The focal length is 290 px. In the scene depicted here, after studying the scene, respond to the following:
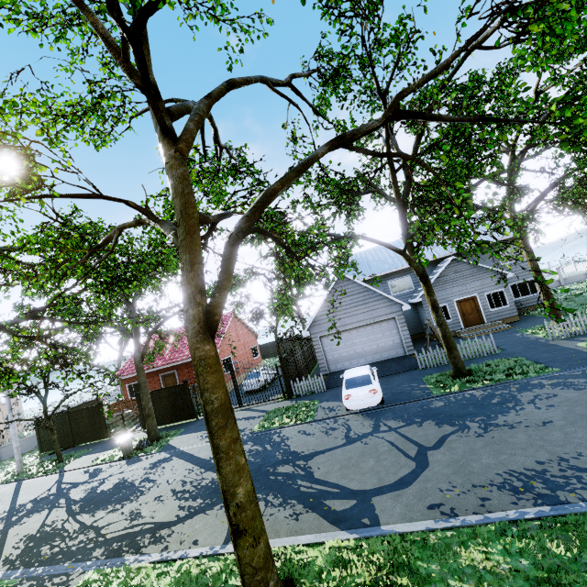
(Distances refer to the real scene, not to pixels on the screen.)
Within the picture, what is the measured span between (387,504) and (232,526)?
387cm

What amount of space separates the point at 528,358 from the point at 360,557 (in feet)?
41.2

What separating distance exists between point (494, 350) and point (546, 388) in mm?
5615

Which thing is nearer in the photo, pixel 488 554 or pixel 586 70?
pixel 488 554

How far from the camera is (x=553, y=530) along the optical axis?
196 inches

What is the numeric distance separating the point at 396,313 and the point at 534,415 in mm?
10000

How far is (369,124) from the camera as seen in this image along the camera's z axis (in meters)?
4.97

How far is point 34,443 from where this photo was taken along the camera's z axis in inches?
968

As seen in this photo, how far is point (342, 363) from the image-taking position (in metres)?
19.1

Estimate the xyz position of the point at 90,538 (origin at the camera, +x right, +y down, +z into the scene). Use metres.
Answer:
(-6.04, 7.29, 8.72)

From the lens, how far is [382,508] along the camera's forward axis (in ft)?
21.8

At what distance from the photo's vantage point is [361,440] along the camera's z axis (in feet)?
33.3

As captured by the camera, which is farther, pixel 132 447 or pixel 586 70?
pixel 132 447

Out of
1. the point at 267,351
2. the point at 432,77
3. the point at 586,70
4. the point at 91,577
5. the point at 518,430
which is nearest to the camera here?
the point at 432,77

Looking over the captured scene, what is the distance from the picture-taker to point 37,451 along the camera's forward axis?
2312 centimetres

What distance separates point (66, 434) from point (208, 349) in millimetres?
24160

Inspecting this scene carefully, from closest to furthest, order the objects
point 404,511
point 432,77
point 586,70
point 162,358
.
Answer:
point 432,77 < point 404,511 < point 586,70 < point 162,358

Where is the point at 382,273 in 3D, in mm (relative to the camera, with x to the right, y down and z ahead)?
(7841, -1729, 25734)

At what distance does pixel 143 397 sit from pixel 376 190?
678 inches

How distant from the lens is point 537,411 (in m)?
8.88

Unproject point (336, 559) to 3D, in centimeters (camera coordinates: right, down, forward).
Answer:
(80, 499, 551)

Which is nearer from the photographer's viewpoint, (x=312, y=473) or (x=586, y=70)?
(x=312, y=473)

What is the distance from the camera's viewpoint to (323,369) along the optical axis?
1927cm
